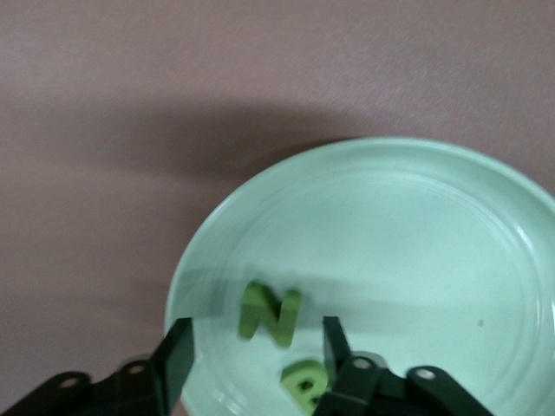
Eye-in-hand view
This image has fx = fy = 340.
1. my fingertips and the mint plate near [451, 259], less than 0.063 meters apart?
no
